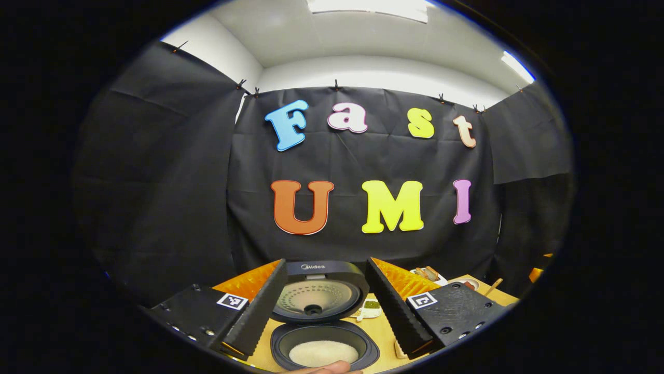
How far away does the point at (292, 146) sit from the point where this was shot? Round it.
Around 35 inches.
How far away does the point at (384, 78) sit from the point where this was shot? Round it.
Around 38 inches.
How far away does the rice cooker seen at (322, 311) sit from the point where this was shot? Round it.
Around 10 inches.
How far away does the point at (316, 312) sit from the point where this was shot? Round it.
Around 10 inches.
How far away does the point at (373, 122) sit from the point where this was shot? Round it.
Around 36 inches.
How far away does the point at (363, 72) sit from the point where this was shot? Round it.
Around 43 inches.
